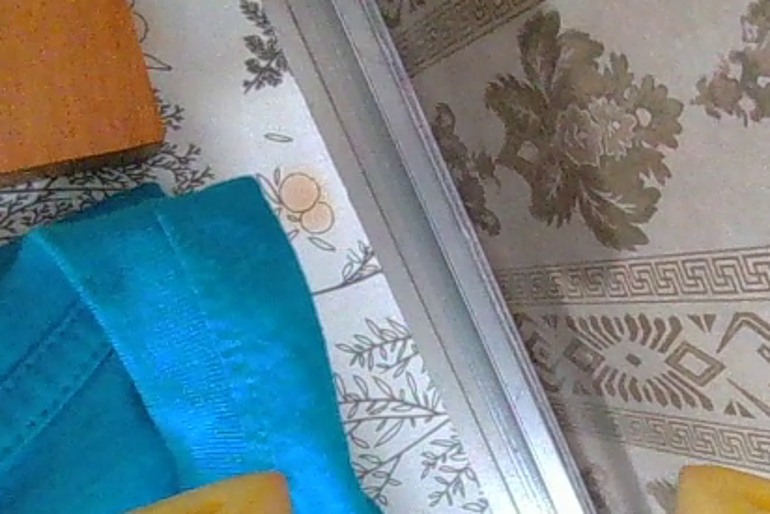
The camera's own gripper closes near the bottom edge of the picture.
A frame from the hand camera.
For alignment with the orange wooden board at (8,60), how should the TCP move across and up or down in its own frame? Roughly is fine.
left by 9 centimeters, up by 4 centimeters
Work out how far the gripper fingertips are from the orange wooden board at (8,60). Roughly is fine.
around 12 centimeters
